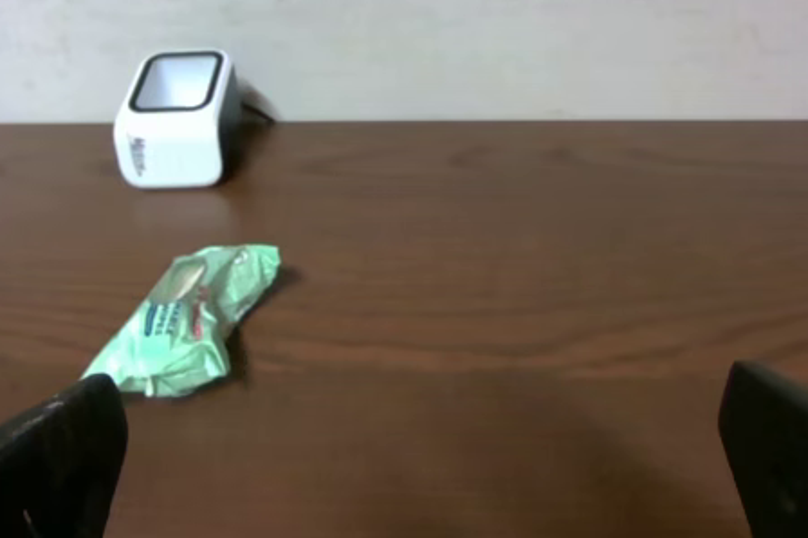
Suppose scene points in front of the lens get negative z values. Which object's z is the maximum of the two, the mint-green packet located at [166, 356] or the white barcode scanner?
the mint-green packet
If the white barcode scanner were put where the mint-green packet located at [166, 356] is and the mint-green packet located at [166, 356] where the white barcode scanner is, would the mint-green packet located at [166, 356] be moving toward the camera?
no
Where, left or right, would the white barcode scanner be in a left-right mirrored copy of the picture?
right
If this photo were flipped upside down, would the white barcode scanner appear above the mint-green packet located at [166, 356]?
no
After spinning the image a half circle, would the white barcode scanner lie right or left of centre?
right
